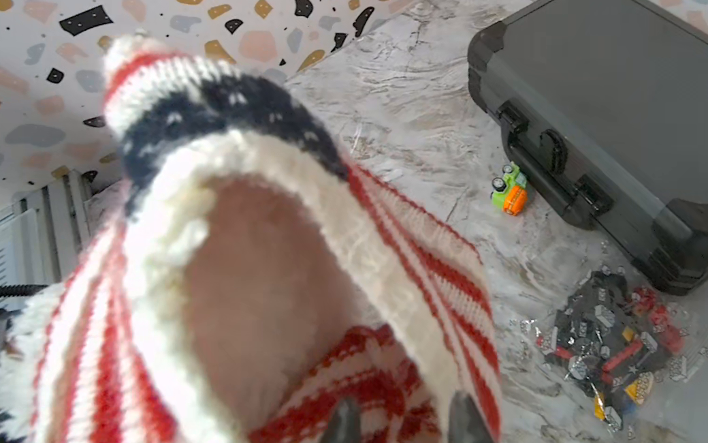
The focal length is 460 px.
What distance is the spot at (469, 197) from the camera at in millimetres? Format: JSON
=> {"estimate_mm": 525}
Not the pixel distance, the real one: how far is the spot at (595, 232) from the spot at (592, 373) in millimetres? Format: JSON
=> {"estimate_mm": 146}
What's the distance to the spot at (625, 181) from the camera position in millimetres? Format: JSON
=> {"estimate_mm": 385}
